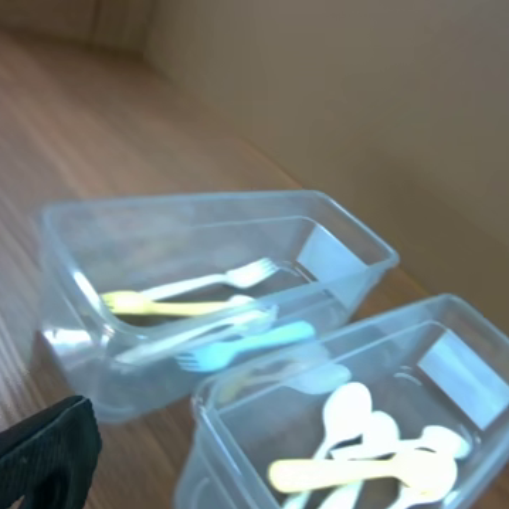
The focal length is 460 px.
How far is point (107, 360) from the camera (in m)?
0.253
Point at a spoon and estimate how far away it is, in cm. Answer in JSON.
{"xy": [348, 404], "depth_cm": 38.7}
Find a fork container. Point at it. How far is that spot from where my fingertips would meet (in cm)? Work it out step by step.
Where the fingertips would meet: at (319, 422), depth ~ 9.5 cm
Fork container: at (141, 243), depth ~ 39.0 cm
Ahead = object depth - fingertip depth = 39.0 - 9.5 = 29.5 cm
Right of the fingertips ~ -15.2 cm
Down from the fingertips ~ -4.4 cm
Total distance = sqrt(ahead**2 + right**2 + down**2) = sqrt(29.5**2 + (-15.2)**2 + (-4.4)**2) = 33.5 cm
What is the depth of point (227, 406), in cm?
28.4
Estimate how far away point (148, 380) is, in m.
0.294
